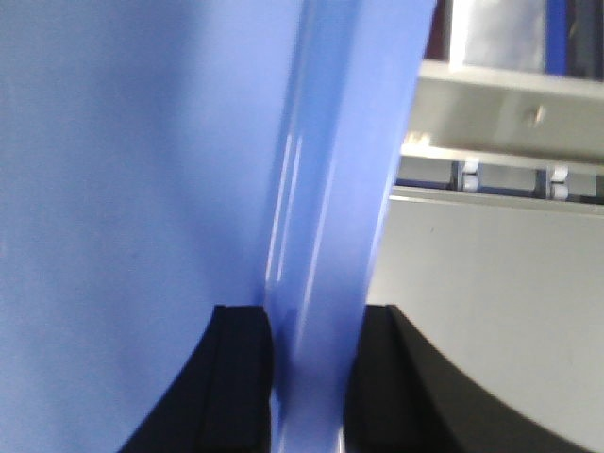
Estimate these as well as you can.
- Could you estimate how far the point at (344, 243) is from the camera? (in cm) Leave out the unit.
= 9.5
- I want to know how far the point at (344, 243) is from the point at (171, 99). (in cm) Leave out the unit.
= 10.0
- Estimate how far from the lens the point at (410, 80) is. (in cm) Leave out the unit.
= 9.1
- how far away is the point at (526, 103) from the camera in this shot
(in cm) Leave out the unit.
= 21.7
